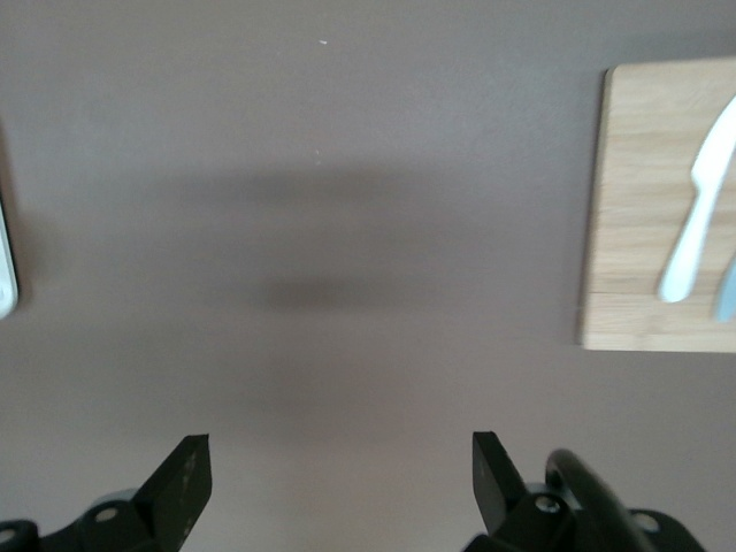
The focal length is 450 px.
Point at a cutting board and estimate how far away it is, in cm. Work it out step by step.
Location: (662, 108)
Opposite edges: (658, 63), (658, 350)
Apparent size = 350 - 63 = 287 px
Real size ≈ 23.7 cm
Distance from the camera = focal length * real size / apparent size = 450 * 23.7 / 287 = 37.2 cm
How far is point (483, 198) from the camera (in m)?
0.39
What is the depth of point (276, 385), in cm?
45.7
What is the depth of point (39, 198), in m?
0.43
